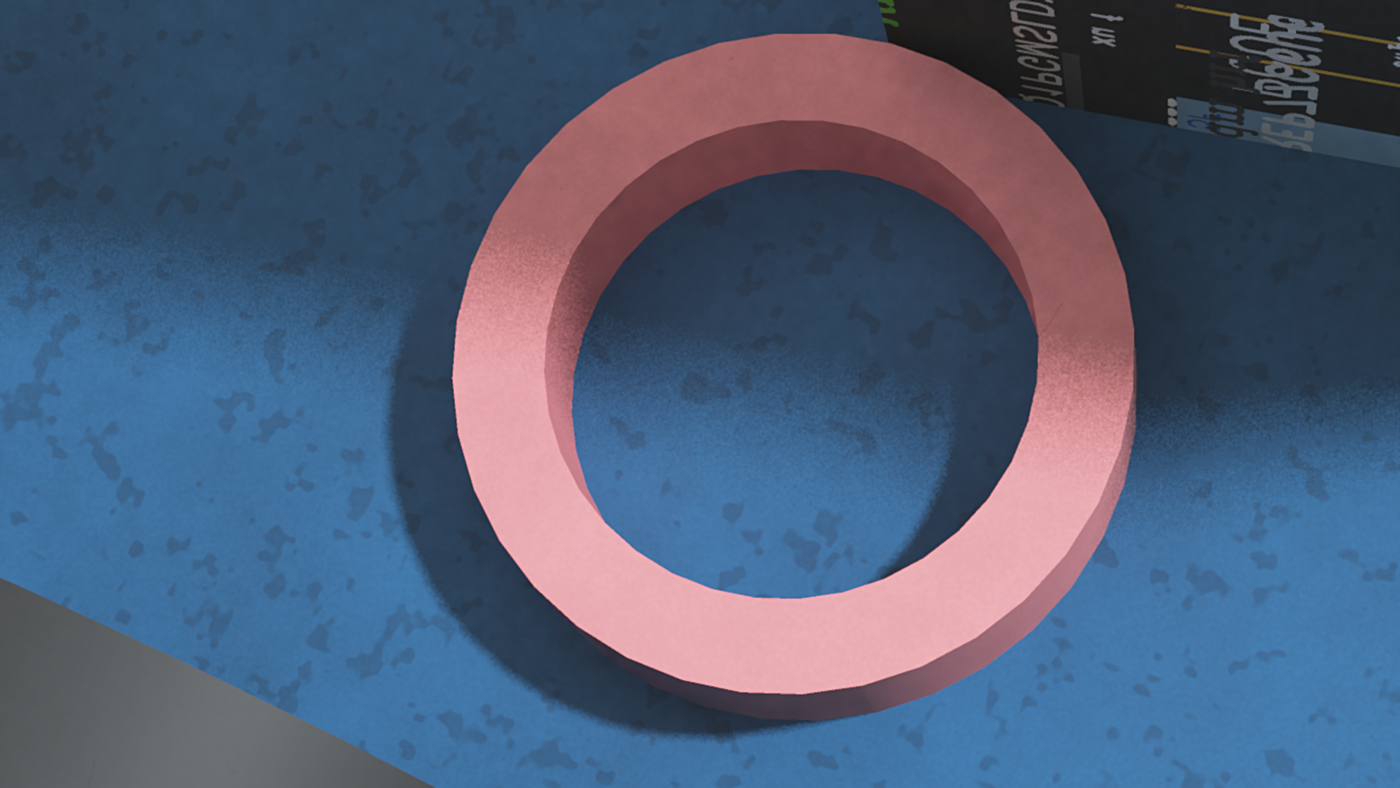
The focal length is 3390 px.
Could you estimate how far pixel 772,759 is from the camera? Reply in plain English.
20.7 inches or so.
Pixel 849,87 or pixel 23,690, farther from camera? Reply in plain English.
That's pixel 849,87.
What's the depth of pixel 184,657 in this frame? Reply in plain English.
Approximately 21.4 inches.
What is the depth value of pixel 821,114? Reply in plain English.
I'd say 20.7 inches.
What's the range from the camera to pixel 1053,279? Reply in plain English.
Pixel 1053,279 sits about 20.2 inches away.
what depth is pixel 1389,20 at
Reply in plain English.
The camera is 18.8 inches from pixel 1389,20.
